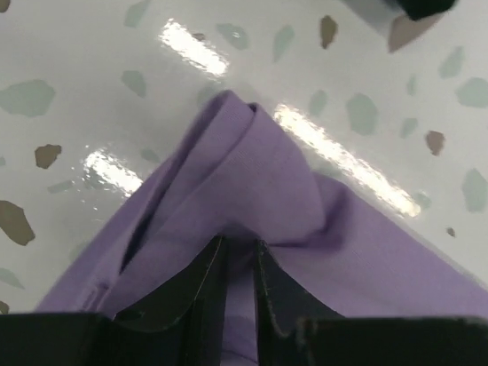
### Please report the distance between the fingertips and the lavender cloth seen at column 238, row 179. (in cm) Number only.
2.8

